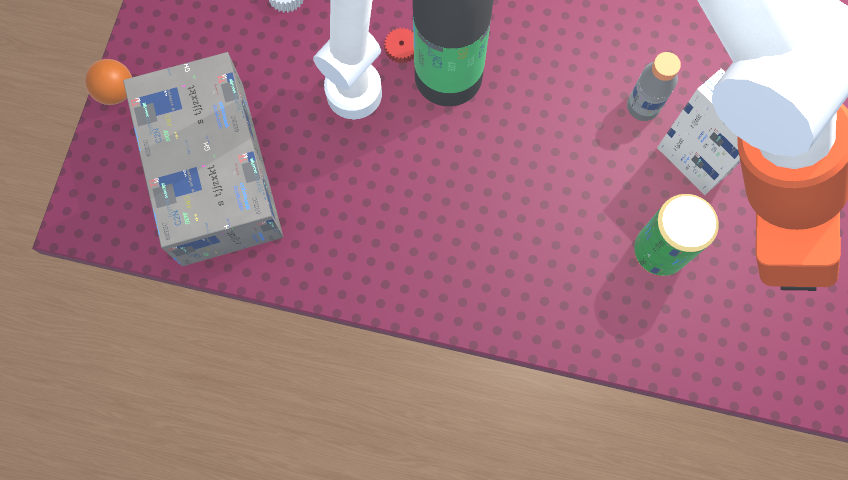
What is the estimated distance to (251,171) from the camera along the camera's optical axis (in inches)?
39.68

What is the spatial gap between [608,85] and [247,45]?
471 mm

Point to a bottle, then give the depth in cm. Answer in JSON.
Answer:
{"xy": [654, 87], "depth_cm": 103.8}

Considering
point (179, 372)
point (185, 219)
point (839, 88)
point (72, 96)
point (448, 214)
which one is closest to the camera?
point (839, 88)

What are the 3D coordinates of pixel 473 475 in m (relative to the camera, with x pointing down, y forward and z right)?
(0.502, 1.878, 0.105)

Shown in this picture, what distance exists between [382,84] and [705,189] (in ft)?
1.396

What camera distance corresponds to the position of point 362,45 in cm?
96.3

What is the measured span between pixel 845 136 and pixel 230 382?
1630mm

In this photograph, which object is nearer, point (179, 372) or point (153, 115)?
point (153, 115)

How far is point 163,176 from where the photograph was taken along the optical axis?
1006mm

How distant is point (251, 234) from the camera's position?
1034 mm

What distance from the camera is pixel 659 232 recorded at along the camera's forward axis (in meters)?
0.962

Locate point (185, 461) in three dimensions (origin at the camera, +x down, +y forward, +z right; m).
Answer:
(0.474, 1.887, -0.511)

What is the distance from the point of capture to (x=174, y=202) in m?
0.998

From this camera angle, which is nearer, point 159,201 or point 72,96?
point 159,201

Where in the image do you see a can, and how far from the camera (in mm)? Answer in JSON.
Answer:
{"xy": [676, 234], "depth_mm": 954}

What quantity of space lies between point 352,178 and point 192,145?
19.9cm

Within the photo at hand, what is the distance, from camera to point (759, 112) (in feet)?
1.402

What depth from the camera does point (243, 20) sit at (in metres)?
1.160
